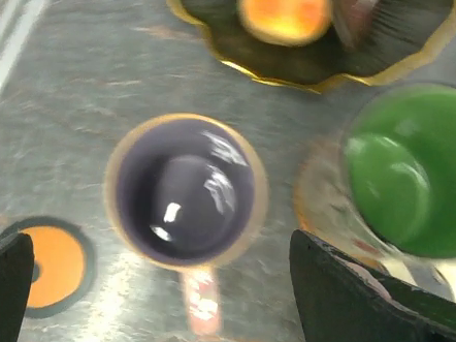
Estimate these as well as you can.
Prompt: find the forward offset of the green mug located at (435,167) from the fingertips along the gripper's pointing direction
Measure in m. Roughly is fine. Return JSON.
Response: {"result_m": 0.13}

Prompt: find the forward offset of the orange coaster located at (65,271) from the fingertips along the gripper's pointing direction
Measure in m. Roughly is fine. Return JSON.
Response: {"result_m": 0.10}

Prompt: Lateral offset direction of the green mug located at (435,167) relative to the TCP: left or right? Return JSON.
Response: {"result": "right"}

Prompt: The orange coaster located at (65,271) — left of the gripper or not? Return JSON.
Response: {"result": true}

